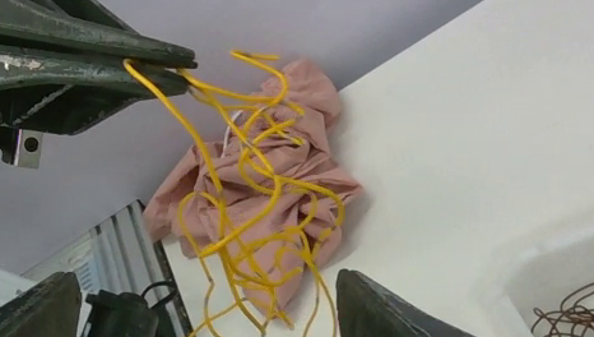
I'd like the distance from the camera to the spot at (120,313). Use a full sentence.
From where the picture was taken, the spot at (120,313) is about 49.8 centimeters away.
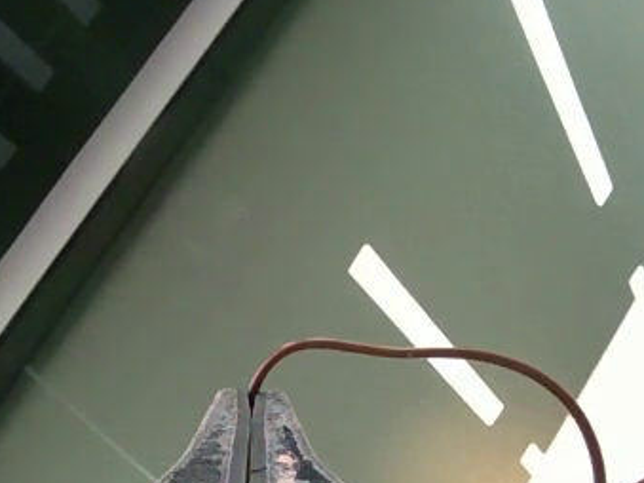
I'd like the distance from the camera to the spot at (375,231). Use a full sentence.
From where the picture was taken, the spot at (375,231) is about 124.9 centimeters away.
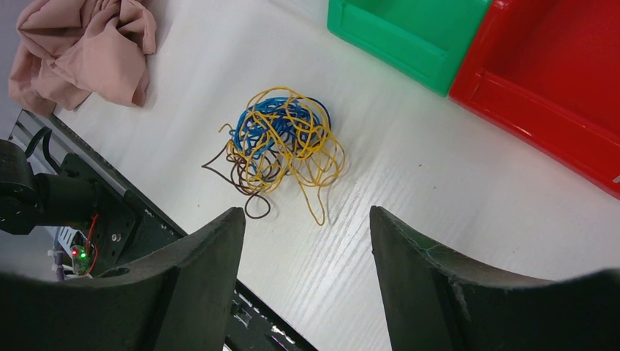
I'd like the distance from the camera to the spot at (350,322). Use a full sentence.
From where the picture was taken, the spot at (350,322) is about 25.2 centimeters away.
